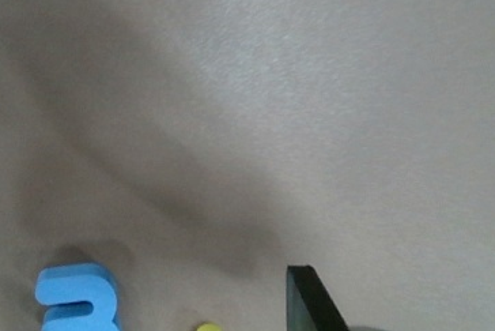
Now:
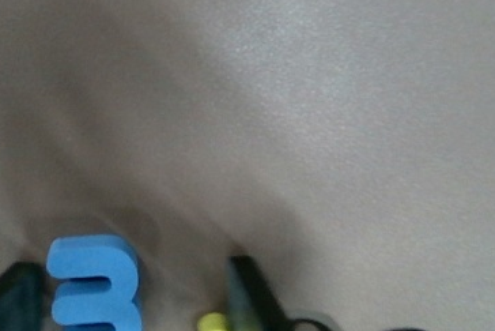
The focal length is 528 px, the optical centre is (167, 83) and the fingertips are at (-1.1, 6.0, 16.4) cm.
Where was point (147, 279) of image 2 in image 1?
[124, 299]
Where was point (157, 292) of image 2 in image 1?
[132, 309]
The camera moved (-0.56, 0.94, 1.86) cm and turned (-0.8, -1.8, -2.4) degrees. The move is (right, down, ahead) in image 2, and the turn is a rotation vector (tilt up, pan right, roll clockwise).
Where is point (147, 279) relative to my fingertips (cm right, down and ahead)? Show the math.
Same point in image 1: (124, 299)
Lens distortion: small
With the camera's turn undone = (124, 299) rotated by (0.8, 1.8, 2.4) degrees = (132, 288)
Shift in x = 132 - 147 = -15 px
Pixels from centre = 132 - 167 = -35 px
Depth = (focal length * move right - pixels from centre * move ahead) / shift = (528 * (-0.56) - (-35) * 1.86) / (-15) = (-295.68 - (-65.1)) / (-15) = -230.58 / (-15) = 15.4 cm
Right of the camera = (x - centre x) * depth / focal length = (147 - 167) * 15.4 / 528 = -0.6 cm
Down from the camera = (y - centre y) * depth / focal length = (279 - 83) * 15.4 / 528 = 5.7 cm
Offset = (right, down, depth) - fingertips = (-0.6, 5.7, 15.4) - (-1.1, 6.0, 16.4) = (0.5, -0.3, -1.0) cm
Between the fingers? yes
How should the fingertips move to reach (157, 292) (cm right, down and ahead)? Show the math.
Same point in image 1: (132, 309)
Lens distortion: small
With the camera's turn undone = (132, 309) rotated by (0.8, 1.8, 2.4) degrees = (140, 299)
Shift in x = 140 - 157 = -17 px
Pixels from centre = 140 - 167 = -27 px
Depth = (focal length * move right - pixels from centre * move ahead) / shift = (528 * (-0.56) - (-27) * 1.86) / (-17) = (-295.68 - (-50.22)) / (-17) = -245.46 / (-17) = 14.4 cm
Right of the camera = (x - centre x) * depth / focal length = (157 - 167) * 14.4 / 528 = -0.3 cm
Down from the camera = (y - centre y) * depth / focal length = (292 - 83) * 14.4 / 528 = 5.7 cm
Offset = (right, down, depth) - fingertips = (-0.3, 5.7, 14.4) - (-1.1, 6.0, 16.4) = (0.8, -0.3, -2.0) cm
Between the fingers? yes
